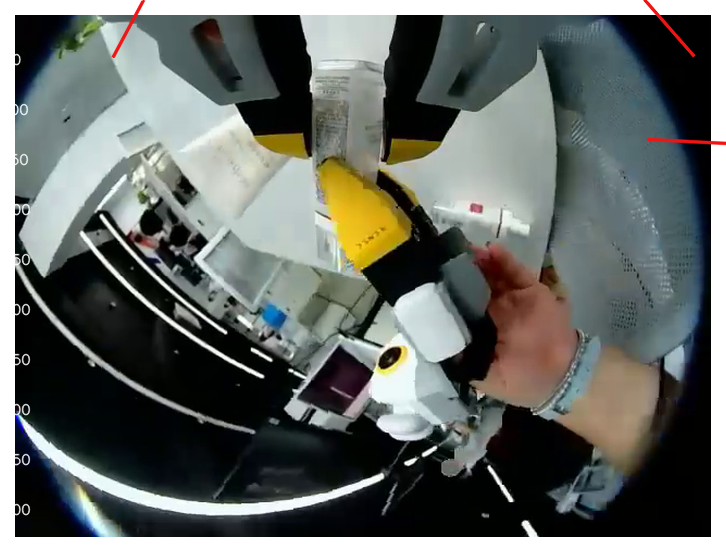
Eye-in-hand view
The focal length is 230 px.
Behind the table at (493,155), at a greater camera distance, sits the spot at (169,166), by 2.707m.
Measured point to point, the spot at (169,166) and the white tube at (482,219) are 4.593m apart.
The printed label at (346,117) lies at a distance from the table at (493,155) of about 0.168m.
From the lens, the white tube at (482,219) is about 0.224m away.
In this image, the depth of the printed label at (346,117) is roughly 0.084m.
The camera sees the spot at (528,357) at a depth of 0.091m.
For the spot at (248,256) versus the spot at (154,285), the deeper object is the spot at (154,285).
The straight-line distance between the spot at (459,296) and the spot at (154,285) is 6.074m.
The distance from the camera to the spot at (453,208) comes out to 0.244m.
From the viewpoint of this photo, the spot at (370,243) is 0.088m away.
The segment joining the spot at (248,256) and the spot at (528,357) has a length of 1.318m.
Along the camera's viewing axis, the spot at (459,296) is 0.092m out.
